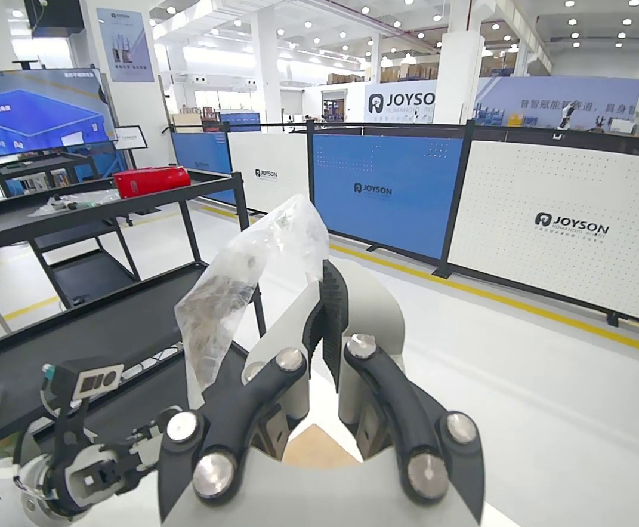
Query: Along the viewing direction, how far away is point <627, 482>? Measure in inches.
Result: 37.1 inches
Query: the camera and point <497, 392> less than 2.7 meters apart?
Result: yes
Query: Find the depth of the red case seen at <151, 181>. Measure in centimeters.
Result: 62.7 centimeters
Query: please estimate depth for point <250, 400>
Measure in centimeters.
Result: 7.2 centimeters
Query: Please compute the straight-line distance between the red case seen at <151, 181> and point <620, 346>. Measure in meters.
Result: 2.429 meters
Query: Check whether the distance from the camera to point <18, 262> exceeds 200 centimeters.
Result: yes
